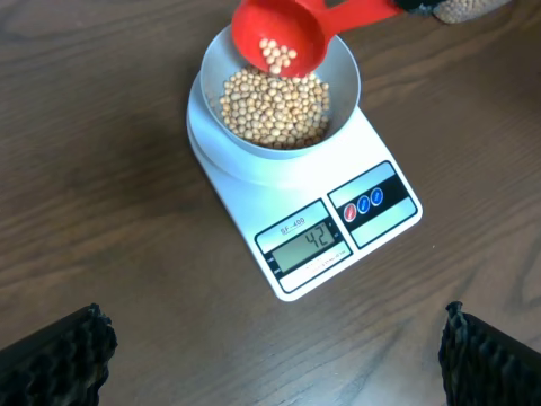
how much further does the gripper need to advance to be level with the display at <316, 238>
195 millimeters.
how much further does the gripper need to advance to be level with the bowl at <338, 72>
246 millimeters.
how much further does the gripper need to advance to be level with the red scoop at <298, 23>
196 millimeters.
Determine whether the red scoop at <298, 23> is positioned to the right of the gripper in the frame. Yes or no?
Yes.
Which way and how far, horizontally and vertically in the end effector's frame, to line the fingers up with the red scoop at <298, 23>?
Right 12 millimeters, up 73 millimeters.
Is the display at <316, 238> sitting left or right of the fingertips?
Right.
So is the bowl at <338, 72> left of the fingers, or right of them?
Right.
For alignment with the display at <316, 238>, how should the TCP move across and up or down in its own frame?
Right 31 millimeters, down 92 millimeters.
